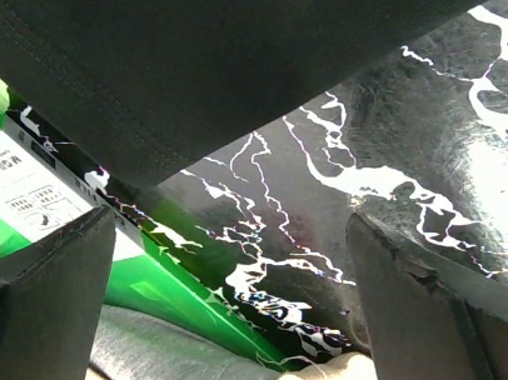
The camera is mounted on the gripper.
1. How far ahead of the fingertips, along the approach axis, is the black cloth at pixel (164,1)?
Still 3.8 centimeters.
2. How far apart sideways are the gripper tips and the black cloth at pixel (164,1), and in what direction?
Something like 1.8 centimeters to the left.
